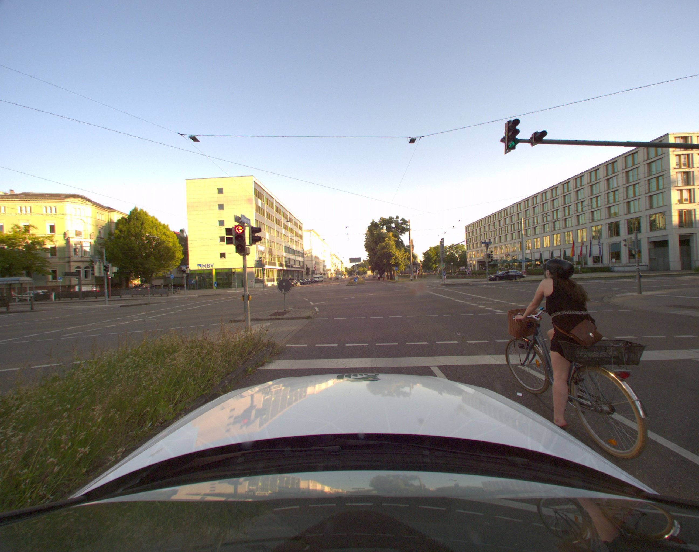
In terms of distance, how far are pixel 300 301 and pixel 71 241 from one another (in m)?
51.4

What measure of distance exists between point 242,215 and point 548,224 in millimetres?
87191

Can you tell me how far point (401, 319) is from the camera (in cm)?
921

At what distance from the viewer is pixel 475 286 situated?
2306 centimetres

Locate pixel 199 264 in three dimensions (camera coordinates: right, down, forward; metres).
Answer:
(-31.70, -2.00, 53.52)

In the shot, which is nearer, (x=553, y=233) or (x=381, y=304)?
(x=381, y=304)

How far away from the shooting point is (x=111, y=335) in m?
8.96

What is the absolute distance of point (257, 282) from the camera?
5568cm

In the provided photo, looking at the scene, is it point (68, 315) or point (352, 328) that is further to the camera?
point (68, 315)

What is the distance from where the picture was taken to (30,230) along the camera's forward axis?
128 ft

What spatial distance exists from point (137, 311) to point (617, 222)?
7749cm

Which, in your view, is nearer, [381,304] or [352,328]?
[352,328]

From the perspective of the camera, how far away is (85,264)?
44772 mm

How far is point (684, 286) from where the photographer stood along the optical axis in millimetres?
16979

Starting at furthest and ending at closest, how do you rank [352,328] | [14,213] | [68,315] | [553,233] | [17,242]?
[553,233], [14,213], [17,242], [68,315], [352,328]

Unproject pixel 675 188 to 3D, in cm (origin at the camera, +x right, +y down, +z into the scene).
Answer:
(5368, -1419, 4372)

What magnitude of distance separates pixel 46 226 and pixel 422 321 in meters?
64.5

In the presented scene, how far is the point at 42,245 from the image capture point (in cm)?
4127

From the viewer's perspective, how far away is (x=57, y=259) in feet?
143

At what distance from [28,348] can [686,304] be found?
23.3 meters

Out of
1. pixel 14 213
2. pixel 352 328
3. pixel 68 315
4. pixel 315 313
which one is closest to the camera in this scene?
pixel 352 328

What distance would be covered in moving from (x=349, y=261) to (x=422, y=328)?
39.0 m

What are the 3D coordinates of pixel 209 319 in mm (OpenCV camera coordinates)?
(-6234, 1917, 11226)
